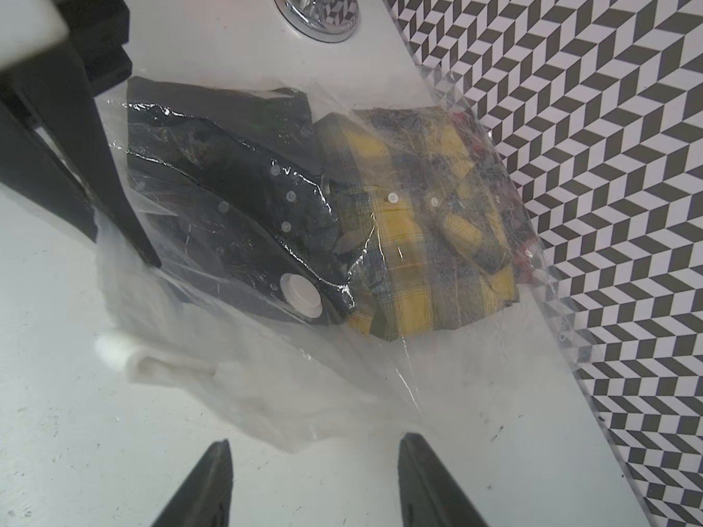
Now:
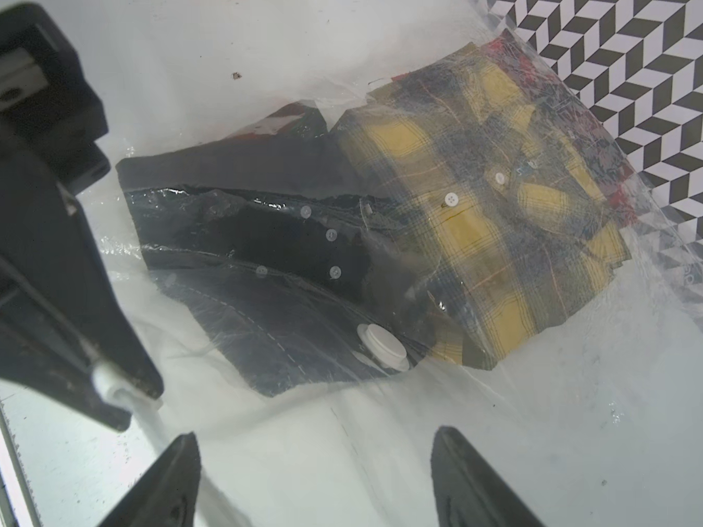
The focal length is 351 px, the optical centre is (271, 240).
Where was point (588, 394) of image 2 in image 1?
[481, 414]
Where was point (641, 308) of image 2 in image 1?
[527, 347]
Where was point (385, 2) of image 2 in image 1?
[353, 58]
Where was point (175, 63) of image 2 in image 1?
[162, 66]
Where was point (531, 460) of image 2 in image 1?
hidden
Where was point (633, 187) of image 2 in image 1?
[528, 248]
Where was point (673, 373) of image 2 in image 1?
[545, 404]
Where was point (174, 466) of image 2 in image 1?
on the gripper
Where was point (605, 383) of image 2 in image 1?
[495, 407]
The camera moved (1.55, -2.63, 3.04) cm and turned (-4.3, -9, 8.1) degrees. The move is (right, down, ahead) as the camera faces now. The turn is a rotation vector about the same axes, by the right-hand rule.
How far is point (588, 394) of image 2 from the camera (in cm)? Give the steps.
Match in image 1: (481, 414)
Lens distortion: small, but non-square pixels can throw off triangulation
Estimated depth ≈ 39.0 cm
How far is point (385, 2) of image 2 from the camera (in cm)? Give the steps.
Match in image 1: (353, 58)
Lens distortion: small, but non-square pixels can throw off triangulation
Estimated depth ≈ 50.4 cm
